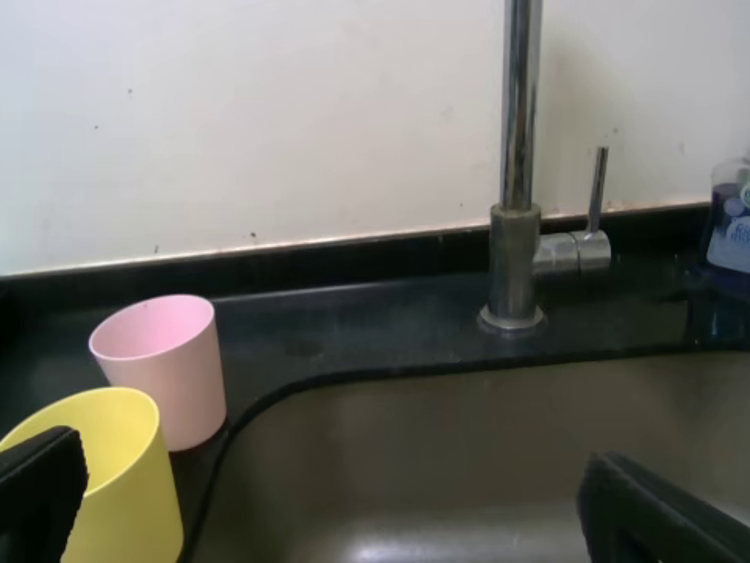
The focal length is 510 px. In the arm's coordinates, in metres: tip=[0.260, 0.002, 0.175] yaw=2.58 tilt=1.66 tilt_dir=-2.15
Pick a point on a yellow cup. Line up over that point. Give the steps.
Yellow cup: at (127, 524)
Spot straight below the gripper: below the image
Offset right in the image ≈ -0.109 m
Offset up in the image ≈ 0.060 m
Image right, in the arm's axes = (cos(yaw), sin(yaw)) = (cos(2.58), sin(2.58)) = (-0.846, 0.533)
Image up, in the arm's axes = (-sin(yaw), cos(yaw)) = (-0.533, -0.846)
Move = offset right × image right + offset up × image up = -0.109 × (-0.846, 0.533) + 0.060 × (-0.533, -0.846) = (0.060, -0.109) m
Target = tip + move = (0.260, 0.002) + (0.060, -0.109) = (0.320, -0.107) m
Length of the move = √(0.060² + (-0.109)²) = 0.124 m
Lined up to begin with (within 0.02 m)? 0.124 ≥ 0.02, so no
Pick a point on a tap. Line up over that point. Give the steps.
Tap: at (561, 252)
Spot straight below the gripper: below the image
Offset right in the image ≈ 0.134 m
Offset up in the image ≈ 0.283 m
Image right, in the arm's axes = (cos(yaw), sin(yaw)) = (cos(2.58), sin(2.58)) = (-0.846, 0.533)
Image up, in the arm's axes = (-sin(yaw), cos(yaw)) = (-0.533, -0.846)
Move = offset right × image right + offset up × image up = 0.134 × (-0.846, 0.533) + 0.283 × (-0.533, -0.846) = (-0.264, -0.168) m
Target = tip + move = (0.260, 0.002) + (-0.264, -0.168) = (-0.004, -0.166) m
Length of the move = √((-0.264)² + (-0.168)²) = 0.313 m
Lined up to begin with (within 0.02 m)? 0.313 ≥ 0.02, so no
